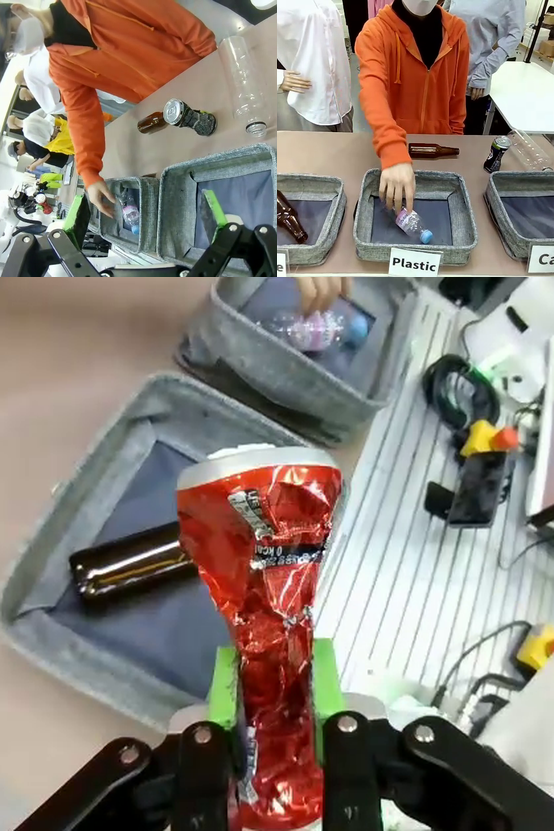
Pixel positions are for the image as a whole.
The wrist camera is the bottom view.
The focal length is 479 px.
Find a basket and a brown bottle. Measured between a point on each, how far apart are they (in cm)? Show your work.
Basket: pixel (65, 557), depth ≈ 41.3 cm
Brown bottle: pixel (131, 562), depth ≈ 39.1 cm
Gap across the image ≈ 7.0 cm
Depth gap = 41.3 − 39.1 = 2.2 cm
Straight-line distance = √(gap across the image² + depth gap²) = √(7.0² + 2.2²) = 7.3 cm
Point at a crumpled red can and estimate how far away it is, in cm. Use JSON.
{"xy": [265, 545], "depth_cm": 13.0}
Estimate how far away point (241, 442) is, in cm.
47.7
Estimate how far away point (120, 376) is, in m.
0.489
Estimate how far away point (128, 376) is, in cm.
49.2
